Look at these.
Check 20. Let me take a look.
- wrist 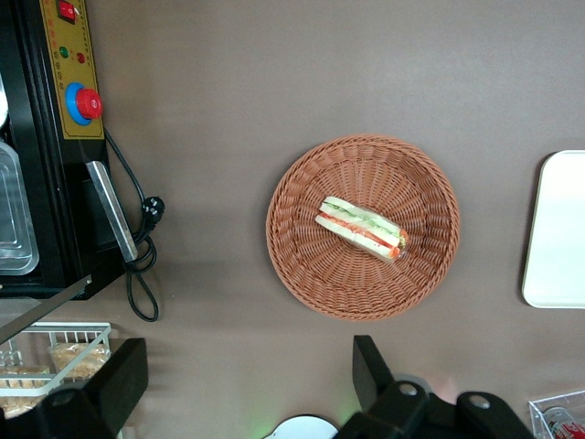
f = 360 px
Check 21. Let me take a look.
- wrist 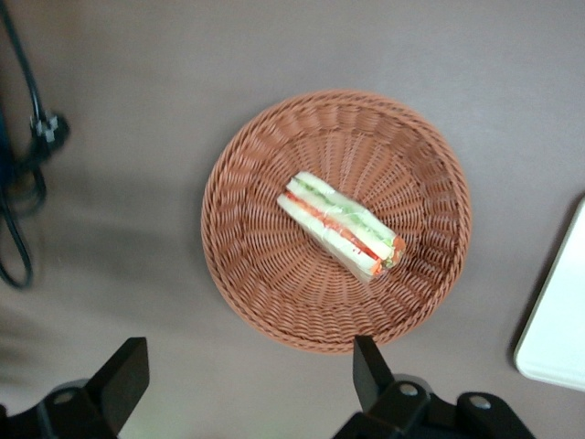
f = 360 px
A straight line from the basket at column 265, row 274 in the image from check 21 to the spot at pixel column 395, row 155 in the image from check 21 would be 211 millimeters long.
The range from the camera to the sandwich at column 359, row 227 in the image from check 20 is 505 millimeters.
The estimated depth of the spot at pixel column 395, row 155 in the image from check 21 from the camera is 408 millimeters.
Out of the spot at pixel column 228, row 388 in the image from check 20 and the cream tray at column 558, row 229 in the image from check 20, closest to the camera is the cream tray at column 558, row 229 in the image from check 20.
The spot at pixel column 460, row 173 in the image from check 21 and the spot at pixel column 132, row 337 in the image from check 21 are 344 millimeters apart.
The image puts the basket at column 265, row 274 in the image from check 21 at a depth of 443 millimeters.
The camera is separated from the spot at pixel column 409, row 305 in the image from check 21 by 417 millimeters.
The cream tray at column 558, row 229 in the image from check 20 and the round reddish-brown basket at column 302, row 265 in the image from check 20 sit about 427 millimeters from each other.
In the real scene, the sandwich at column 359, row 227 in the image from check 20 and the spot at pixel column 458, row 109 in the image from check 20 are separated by 246 millimeters, point to point.
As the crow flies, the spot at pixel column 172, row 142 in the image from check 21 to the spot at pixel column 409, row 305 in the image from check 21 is 340 millimeters.
